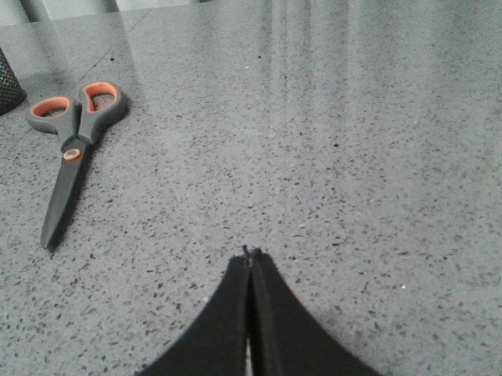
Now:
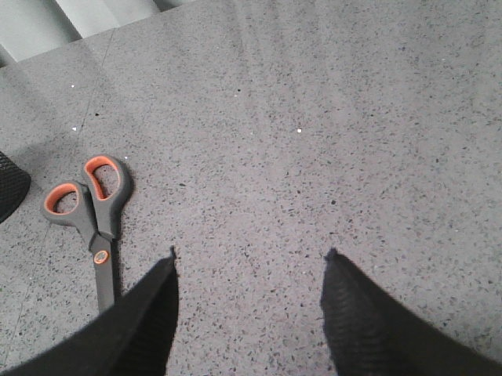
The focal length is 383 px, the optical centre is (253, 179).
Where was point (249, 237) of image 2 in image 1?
[236, 162]
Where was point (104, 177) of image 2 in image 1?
[101, 102]
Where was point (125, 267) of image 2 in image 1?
[95, 171]
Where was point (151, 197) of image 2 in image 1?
[143, 121]
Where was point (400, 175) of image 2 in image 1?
[414, 131]
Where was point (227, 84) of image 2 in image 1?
[248, 52]
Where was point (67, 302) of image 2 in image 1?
[19, 191]
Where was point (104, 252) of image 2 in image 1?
[77, 151]
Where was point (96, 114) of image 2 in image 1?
[112, 59]
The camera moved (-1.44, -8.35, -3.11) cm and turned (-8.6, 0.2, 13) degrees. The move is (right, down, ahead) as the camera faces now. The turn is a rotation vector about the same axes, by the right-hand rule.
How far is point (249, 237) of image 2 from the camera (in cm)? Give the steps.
Match in image 1: (236, 162)
Lens distortion: small
With the camera's turn undone = (236, 162) rotated by (8.6, -0.2, -13) degrees = (224, 109)
Disparity in y = 109 - 237 = -128 px
Pixels from centre = 109 - 179 = -70 px
Depth = (focal length * move down - pixels from centre * move ahead) / disparity = (383 * (-8.35) - (-70) * (-3.11)) / (-128) = (-3198.05 - 217.7) / (-128) = -3415.75 / (-128) = 26.7 cm
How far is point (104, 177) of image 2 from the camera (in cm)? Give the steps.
Match in image 1: (101, 102)
Lens distortion: small
With the camera's turn undone = (101, 102) rotated by (8.6, -0.2, -13) degrees = (73, 79)
Disparity in y = 79 - 177 = -98 px
Pixels from centre = 79 - 179 = -100 px
Depth = (focal length * move down - pixels from centre * move ahead) / disparity = (383 * (-8.35) - (-100) * (-3.11)) / (-98) = (-3198.05 - 311) / (-98) = -3509.05 / (-98) = 35.8 cm
